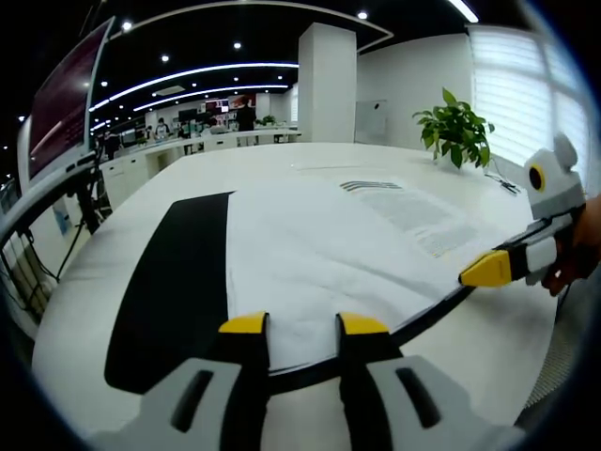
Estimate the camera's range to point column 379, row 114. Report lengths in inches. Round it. approx. 108 in
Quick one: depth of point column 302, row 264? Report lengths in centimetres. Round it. approx. 17 cm
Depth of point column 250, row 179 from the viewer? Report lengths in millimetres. approx. 398 mm
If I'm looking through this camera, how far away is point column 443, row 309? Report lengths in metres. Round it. approx. 0.12 m
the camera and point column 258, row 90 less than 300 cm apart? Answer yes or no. no
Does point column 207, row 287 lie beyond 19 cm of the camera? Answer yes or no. no
